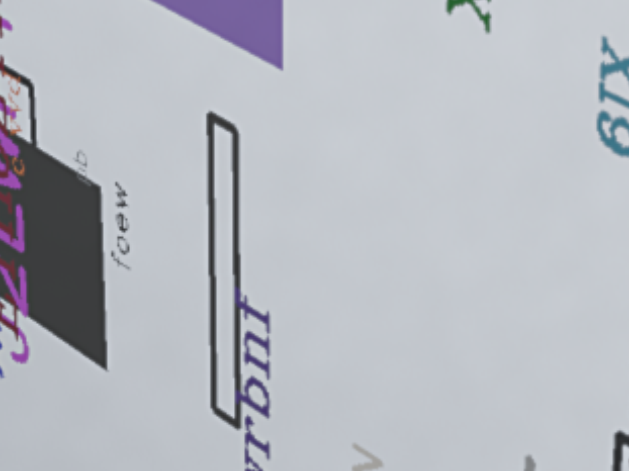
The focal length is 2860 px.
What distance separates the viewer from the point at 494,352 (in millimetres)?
340

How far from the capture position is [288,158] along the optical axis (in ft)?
1.189

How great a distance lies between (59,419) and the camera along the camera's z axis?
431 millimetres

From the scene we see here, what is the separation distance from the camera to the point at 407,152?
0.342 metres

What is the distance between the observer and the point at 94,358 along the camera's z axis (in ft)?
1.369

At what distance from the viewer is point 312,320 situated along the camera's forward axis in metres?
0.369

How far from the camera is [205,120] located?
0.375 metres
